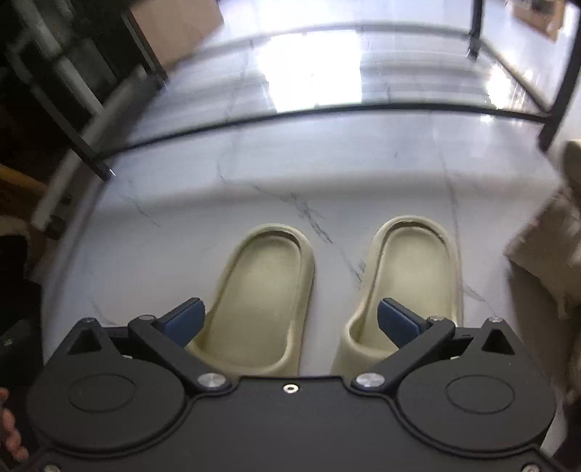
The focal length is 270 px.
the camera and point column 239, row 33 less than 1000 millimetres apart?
Yes
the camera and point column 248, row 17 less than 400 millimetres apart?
No
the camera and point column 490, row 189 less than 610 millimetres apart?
Yes
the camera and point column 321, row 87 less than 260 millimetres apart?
No
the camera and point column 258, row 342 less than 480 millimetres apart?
Yes
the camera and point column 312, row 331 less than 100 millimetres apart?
No
